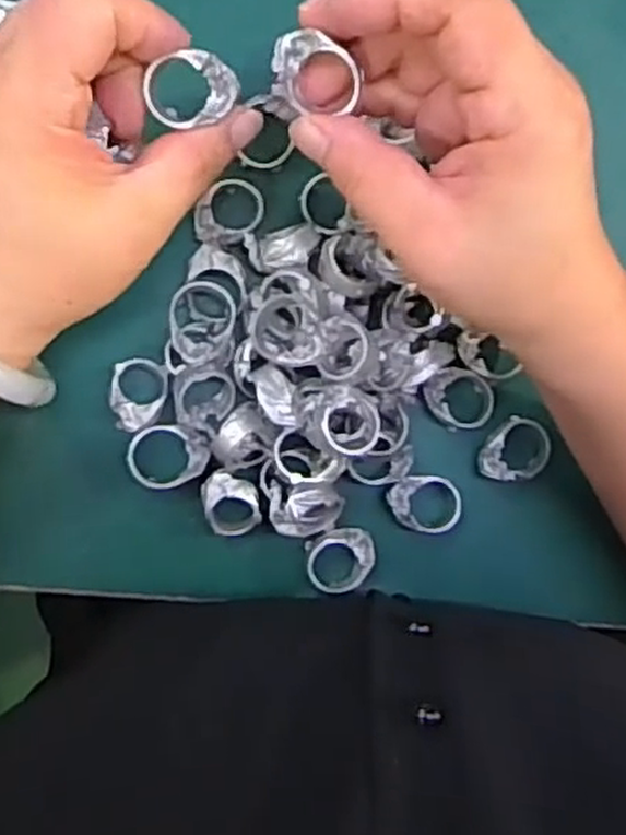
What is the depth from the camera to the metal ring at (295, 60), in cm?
25.5
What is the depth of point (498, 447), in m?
0.353
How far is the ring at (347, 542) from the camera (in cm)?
35.3
